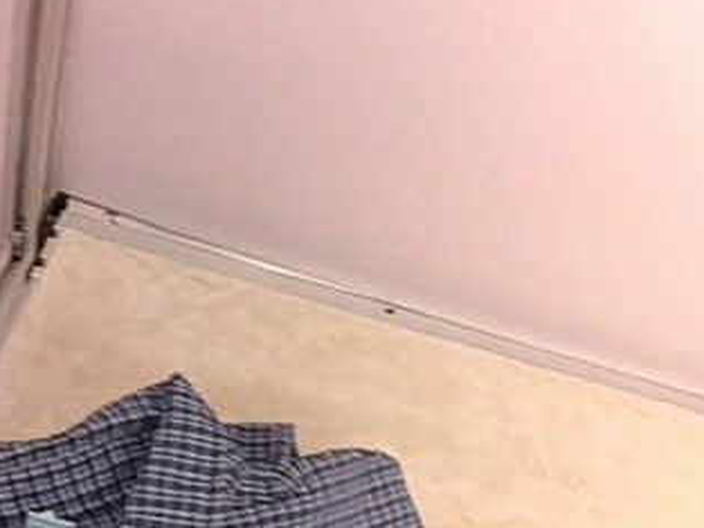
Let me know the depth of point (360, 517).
It's roughly 14.5 in from the lens.
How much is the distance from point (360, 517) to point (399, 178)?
Somewhere around 9.4 in.
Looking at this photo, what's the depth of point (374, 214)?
I'd say 21.5 in.
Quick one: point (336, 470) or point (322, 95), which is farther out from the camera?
Point (322, 95), I'd say.
